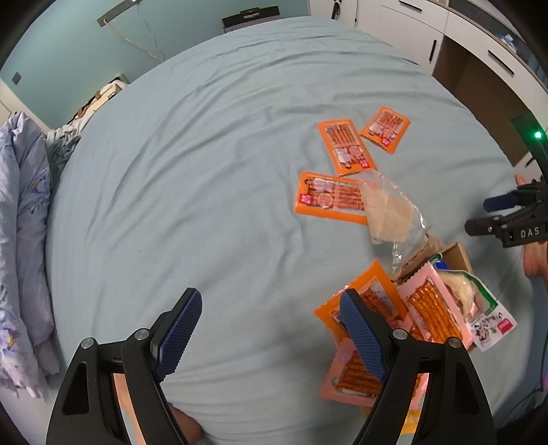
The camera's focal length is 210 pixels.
1. Find out if the spot at pixel <253, 155> is farther than 5 inches from the camera
a: Yes
b: No
a
2. The spot at pixel <402, 80> and the spot at pixel <206, 252>: which is further from the camera?
a: the spot at pixel <402, 80>
b: the spot at pixel <206, 252>
a
3. Checking: how far is the spot at pixel <364, 83> from my camera right now?
a: 12.2 inches
b: 5.6 inches
c: 8.2 inches
d: 3.8 inches
a
